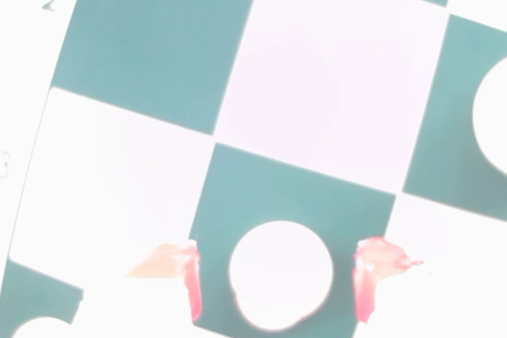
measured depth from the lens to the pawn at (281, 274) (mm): 128
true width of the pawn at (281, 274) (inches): 0.8
